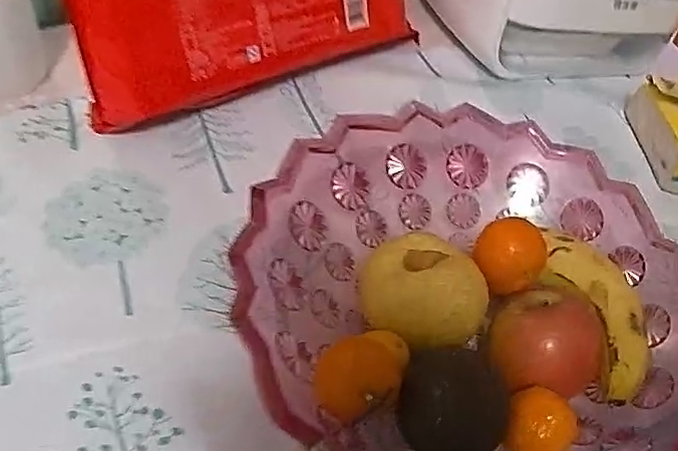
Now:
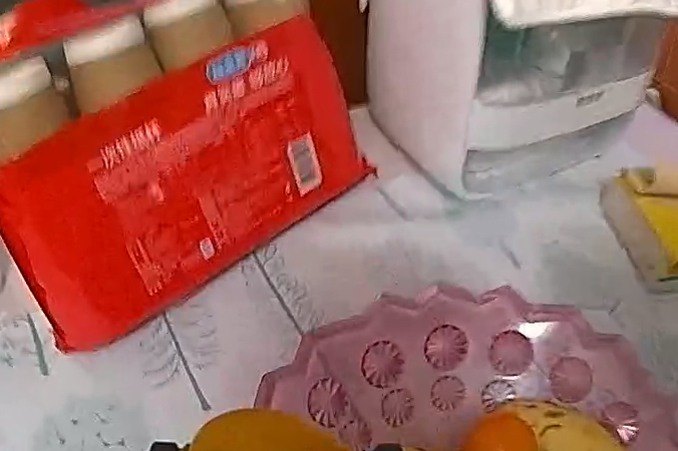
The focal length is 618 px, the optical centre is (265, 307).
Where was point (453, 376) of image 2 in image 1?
[471, 195]
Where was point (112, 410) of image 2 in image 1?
[135, 182]
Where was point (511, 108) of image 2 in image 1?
out of view
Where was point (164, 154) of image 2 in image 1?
out of view
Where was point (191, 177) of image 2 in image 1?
out of view
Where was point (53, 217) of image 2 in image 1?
out of view
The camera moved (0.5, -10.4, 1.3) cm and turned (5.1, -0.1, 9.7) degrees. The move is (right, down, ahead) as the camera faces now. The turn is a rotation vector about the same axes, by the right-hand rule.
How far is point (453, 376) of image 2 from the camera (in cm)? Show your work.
In image 1: (471, 195)
Lens distortion: too large to triangulate
Depth by eye ≈ 38.0 cm
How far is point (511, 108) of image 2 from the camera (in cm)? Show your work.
In image 1: out of view, so can't triangulate
Depth by eye ≈ 41.6 cm
